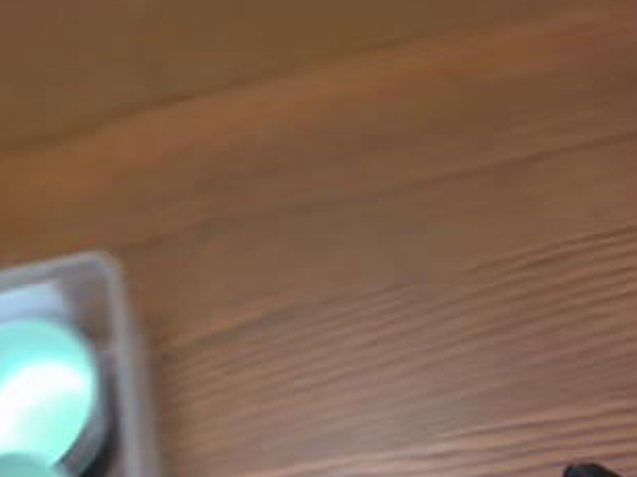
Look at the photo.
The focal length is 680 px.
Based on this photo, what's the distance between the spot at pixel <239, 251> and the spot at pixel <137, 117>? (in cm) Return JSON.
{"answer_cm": 19.9}
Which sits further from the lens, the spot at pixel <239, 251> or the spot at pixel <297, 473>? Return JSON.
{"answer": "spot at pixel <239, 251>"}
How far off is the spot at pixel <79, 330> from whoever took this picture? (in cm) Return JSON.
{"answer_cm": 49.1}
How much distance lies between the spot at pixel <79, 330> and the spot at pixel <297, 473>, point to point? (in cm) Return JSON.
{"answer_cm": 19.3}
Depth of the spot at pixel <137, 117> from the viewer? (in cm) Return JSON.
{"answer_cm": 64.7}
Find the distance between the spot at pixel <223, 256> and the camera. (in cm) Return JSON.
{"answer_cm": 54.8}
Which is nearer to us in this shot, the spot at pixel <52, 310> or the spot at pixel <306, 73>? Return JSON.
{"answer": "spot at pixel <52, 310>"}
